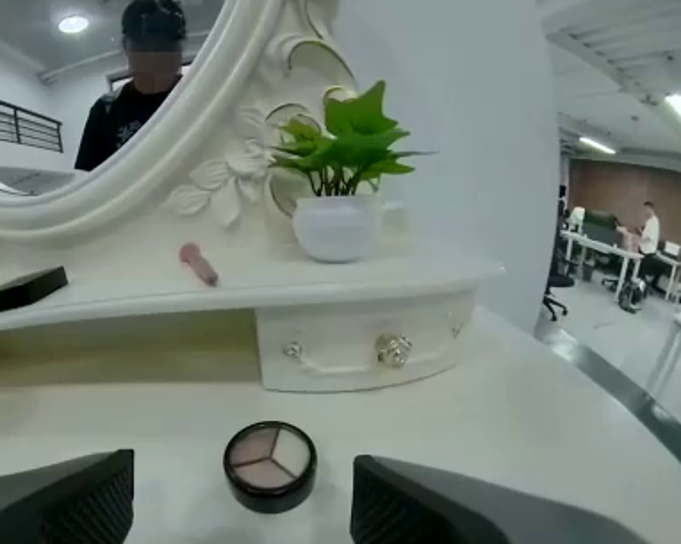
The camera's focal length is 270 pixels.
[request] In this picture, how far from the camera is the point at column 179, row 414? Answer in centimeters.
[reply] 14.8
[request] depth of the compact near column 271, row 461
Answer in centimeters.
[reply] 11.0
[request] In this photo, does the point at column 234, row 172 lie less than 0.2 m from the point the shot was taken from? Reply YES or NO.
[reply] NO
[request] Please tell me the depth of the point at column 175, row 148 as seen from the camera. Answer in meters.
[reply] 0.204
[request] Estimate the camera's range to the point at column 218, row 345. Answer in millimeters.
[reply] 243
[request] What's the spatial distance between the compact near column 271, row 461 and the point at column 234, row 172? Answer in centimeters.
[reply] 23.7
